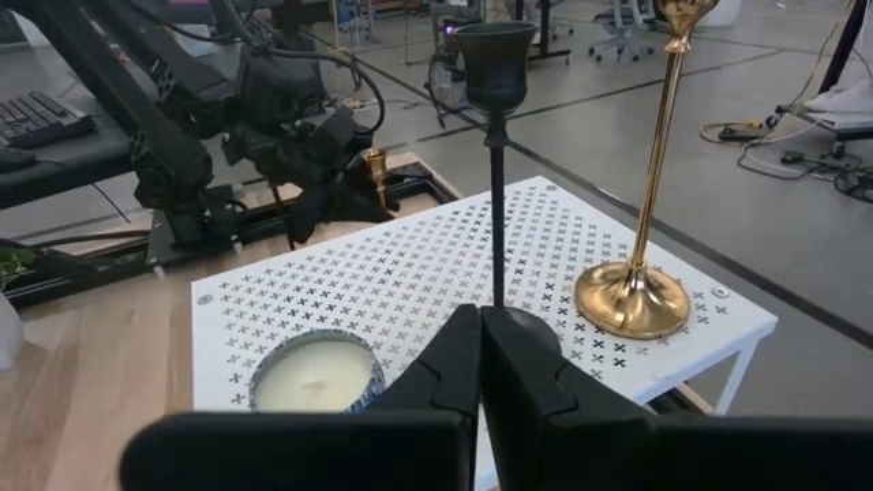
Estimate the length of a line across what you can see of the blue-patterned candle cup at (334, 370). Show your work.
True span ≈ 5.9 cm
Edges: (254, 370), (382, 370)
Span in the image = 382 − 254 = 128 px
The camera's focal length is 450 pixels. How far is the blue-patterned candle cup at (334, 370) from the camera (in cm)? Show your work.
Distance from the camera = focal length × true span ÷ span in the image = 450 × 5.9 ÷ 128 = 20.7 cm
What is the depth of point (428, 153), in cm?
285.2
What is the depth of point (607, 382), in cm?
23.1
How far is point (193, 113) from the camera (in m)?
0.490
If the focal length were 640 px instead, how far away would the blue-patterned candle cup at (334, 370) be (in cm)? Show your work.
Distance from the camera = focal length × true span ÷ span in the image = 640 × 5.9 ÷ 128 = 29.5 cm
